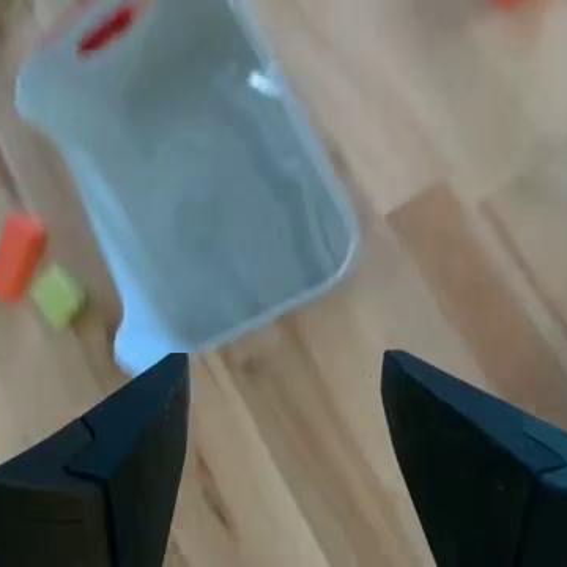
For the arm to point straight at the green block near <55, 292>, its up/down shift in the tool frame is 7.6 cm down.
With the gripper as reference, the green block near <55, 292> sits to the left.
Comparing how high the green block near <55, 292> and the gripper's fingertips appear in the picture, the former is higher.
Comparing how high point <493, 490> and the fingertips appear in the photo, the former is lower.
